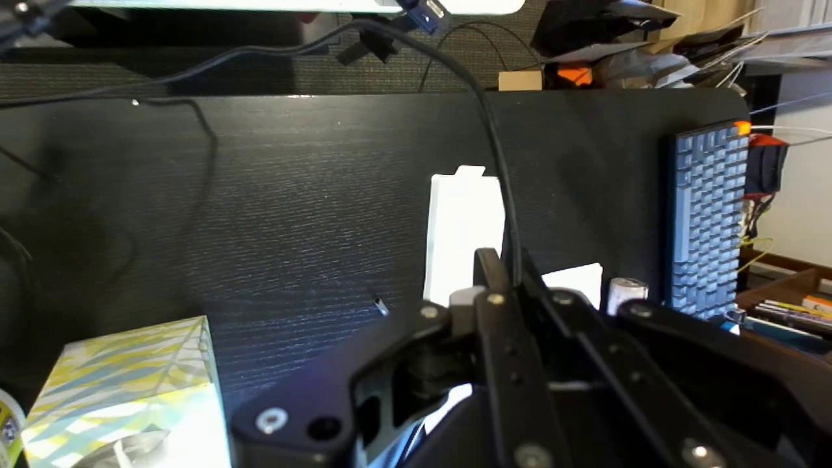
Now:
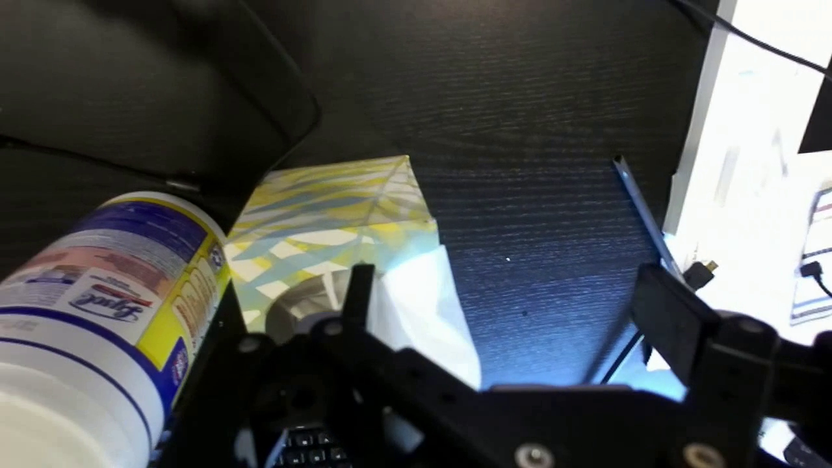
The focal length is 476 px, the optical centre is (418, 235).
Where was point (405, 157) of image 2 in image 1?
[203, 318]
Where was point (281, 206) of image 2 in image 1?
[79, 383]
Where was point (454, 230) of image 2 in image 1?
[250, 370]
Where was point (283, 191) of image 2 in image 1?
[82, 367]
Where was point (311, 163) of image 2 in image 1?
[114, 330]
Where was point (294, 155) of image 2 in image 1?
[97, 325]
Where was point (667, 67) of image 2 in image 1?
[404, 236]
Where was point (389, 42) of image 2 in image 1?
[185, 232]
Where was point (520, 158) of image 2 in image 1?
[302, 308]
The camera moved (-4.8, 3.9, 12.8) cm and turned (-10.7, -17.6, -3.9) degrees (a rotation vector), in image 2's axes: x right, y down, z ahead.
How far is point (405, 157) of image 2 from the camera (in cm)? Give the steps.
Same point in image 1: (203, 318)
Lens distortion: small
With the camera's turn undone = (203, 318) rotated by (10.7, 17.6, 3.9) degrees = (362, 216)
Parallax in y = 216 − 157 = 59 px
Pixels from centre = 216 − 235 = -19 px
Depth = (focal length × move down − pixels from centre × move ahead) ÷ parallax = (476 × 3.9 − (-19) × 12.8) ÷ 59 = (1856.4 − (-243.2)) ÷ 59 = 2099.6 ÷ 59 = 35.6 cm
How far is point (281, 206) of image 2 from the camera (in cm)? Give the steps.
Same point in image 1: (79, 383)
Lens distortion: small
With the camera's turn undone = (79, 383) rotated by (10.7, 17.6, 3.9) degrees = (267, 261)
Parallax in y = 261 − 206 = 55 px
Pixels from centre = 261 − 235 = 26 px
Depth = (focal length × move down − pixels from centre × move ahead) ÷ parallax = (476 × 3.9 − 26 × 12.8) ÷ 55 = (1856.4 − 332.8) ÷ 55 = 1523.6 ÷ 55 = 27.7 cm
